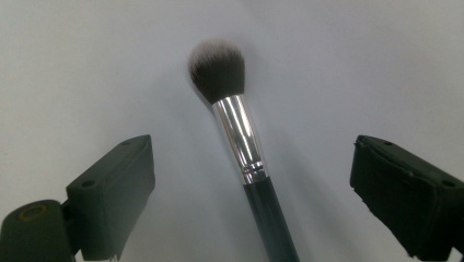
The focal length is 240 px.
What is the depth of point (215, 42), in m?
0.156
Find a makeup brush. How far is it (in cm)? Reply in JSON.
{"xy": [217, 62], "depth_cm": 13.3}
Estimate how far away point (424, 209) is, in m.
0.063
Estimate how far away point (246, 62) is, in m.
0.157
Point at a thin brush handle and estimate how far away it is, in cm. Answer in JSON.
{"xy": [269, 218], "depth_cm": 13.5}
